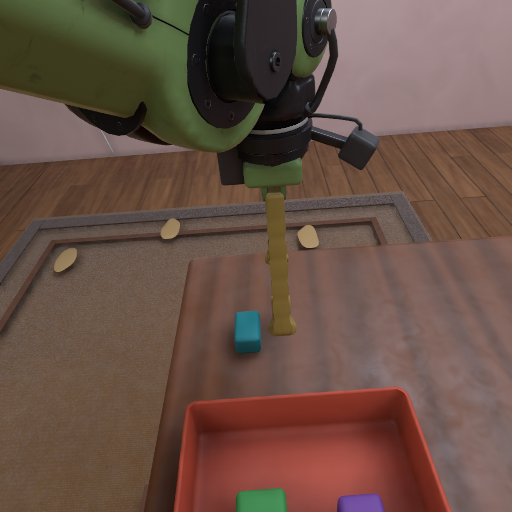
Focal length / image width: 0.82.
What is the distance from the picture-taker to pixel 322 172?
99.30 inches

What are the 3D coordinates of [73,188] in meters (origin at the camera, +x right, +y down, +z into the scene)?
(-1.125, -0.416, 2.607)

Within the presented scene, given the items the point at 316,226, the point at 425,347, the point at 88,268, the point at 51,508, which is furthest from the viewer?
the point at 316,226

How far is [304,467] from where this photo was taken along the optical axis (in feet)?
1.251

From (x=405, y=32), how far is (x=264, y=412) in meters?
2.711

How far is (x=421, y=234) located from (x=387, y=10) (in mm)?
1418

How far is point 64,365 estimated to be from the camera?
1.474 meters

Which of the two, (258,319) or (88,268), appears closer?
(258,319)

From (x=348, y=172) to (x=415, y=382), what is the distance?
2177 mm

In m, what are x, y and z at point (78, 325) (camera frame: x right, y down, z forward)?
(-0.682, 0.267, 1.625)

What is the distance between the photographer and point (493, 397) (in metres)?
0.426

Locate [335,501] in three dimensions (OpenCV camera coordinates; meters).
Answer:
(0.067, 0.207, 0.357)

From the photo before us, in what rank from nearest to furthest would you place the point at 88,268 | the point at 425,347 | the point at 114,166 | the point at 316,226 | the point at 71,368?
the point at 425,347
the point at 71,368
the point at 88,268
the point at 316,226
the point at 114,166

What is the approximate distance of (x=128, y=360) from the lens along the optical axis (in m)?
1.470

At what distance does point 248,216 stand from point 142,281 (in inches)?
25.38

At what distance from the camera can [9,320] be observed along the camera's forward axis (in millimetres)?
1677

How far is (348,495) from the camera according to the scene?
0.326 m

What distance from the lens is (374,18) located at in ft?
8.049

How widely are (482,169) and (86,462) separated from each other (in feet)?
7.849

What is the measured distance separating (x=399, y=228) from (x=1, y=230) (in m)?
2.060

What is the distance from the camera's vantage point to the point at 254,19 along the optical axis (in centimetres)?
18.3

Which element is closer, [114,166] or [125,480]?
[125,480]

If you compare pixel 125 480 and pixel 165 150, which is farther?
pixel 165 150
